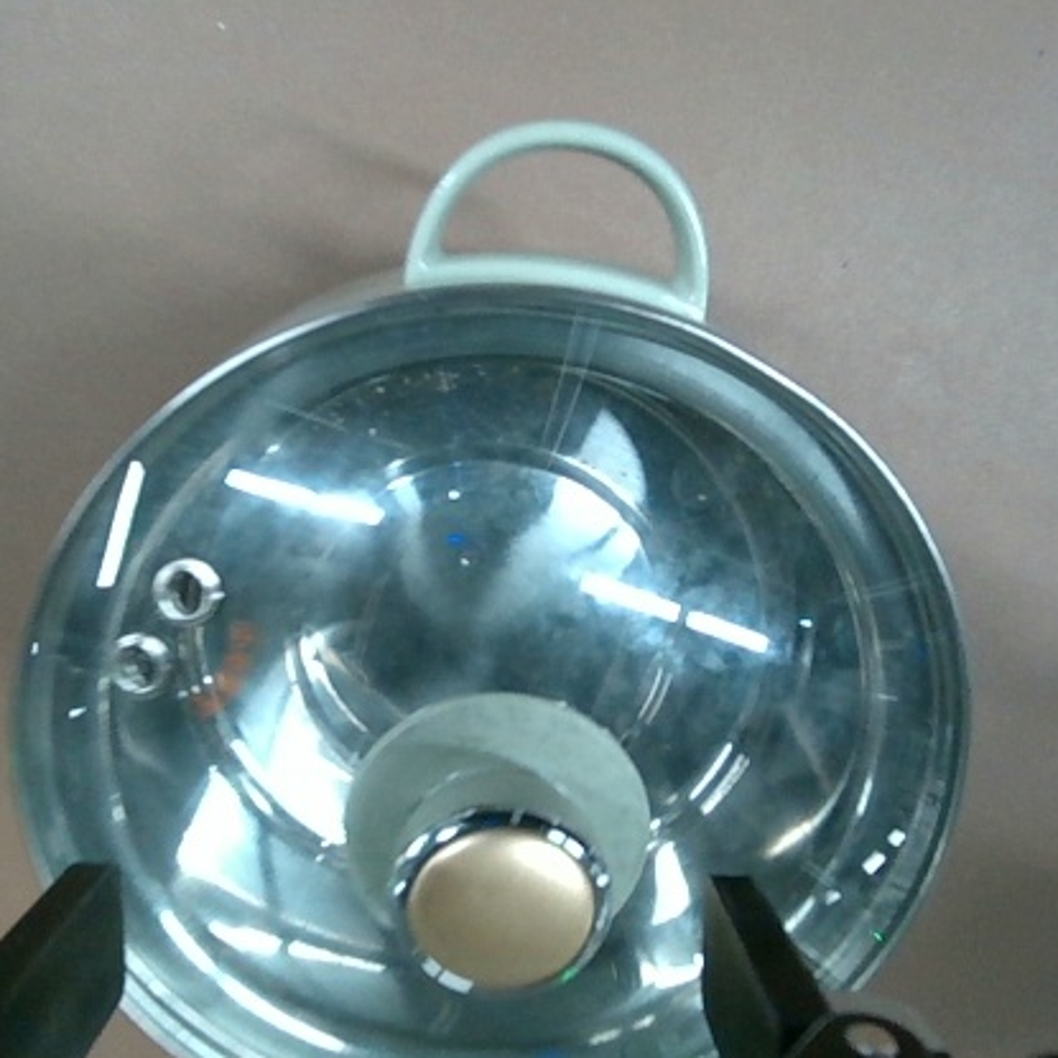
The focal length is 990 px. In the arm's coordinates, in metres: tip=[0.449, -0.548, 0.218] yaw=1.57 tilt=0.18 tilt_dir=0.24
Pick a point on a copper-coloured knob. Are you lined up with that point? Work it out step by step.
Copper-coloured knob: at (495, 898)
Where the gripper would land: (417, 828)
Offset right in the image ~ 0.015 m
Offset up in the image ~ -0.012 m
Image right, in the arm's axes = (cos(yaw), sin(yaw)) = (cos(1.57), sin(1.57)) = (0.001, 1.000)
Image up, in the arm's axes = (-sin(yaw), cos(yaw)) = (-1.000, 0.001)
Move = offset right * image right + offset up * image up = 0.015 * (0.001, 1.000) + (-0.012) * (-1.000, 0.001) = (0.012, 0.015) m
Goal = tip + move = (0.449, -0.548) + (0.012, 0.015) = (0.461, -0.533) m
Length of the move = sqrt(0.012**2 + 0.015**2) = 0.019 m
Lined up (within 0.02 m)? 0.019 < 0.02, so yes
